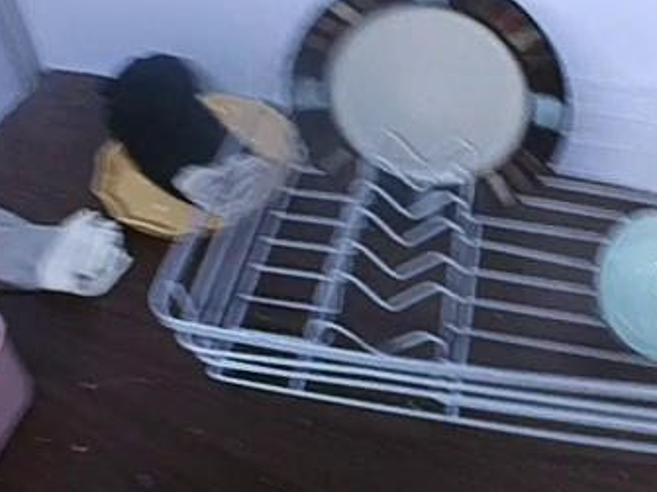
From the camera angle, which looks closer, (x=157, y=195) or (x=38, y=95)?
(x=157, y=195)

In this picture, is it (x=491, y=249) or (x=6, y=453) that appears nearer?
(x=6, y=453)

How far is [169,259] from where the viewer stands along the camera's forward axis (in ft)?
1.876

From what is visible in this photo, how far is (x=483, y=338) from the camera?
49.7cm

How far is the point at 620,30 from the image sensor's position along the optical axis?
49.9cm

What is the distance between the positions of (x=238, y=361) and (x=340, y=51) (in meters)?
0.252

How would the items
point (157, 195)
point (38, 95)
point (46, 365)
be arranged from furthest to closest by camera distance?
point (38, 95) > point (157, 195) > point (46, 365)

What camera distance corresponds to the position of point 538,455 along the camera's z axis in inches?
17.10

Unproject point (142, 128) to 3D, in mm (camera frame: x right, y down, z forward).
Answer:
(-184, -116, 634)

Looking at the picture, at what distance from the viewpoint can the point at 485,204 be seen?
0.549 metres

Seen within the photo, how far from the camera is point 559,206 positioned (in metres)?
0.579

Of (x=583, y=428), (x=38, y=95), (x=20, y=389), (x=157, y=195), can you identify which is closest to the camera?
(x=583, y=428)

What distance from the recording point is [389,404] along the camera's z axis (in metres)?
0.471

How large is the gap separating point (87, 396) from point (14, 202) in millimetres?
263

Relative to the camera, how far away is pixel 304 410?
472mm

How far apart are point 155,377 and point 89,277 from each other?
11.6cm

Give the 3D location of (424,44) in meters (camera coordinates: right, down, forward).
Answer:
(0.072, -0.153, 0.486)

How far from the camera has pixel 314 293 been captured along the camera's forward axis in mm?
537

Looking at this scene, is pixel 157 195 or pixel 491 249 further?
pixel 157 195

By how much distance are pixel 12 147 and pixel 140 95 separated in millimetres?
185

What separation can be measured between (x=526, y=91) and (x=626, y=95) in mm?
128

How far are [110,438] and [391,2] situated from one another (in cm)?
38.3

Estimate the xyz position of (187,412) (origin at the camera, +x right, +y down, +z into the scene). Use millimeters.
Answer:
(-105, 123, 477)
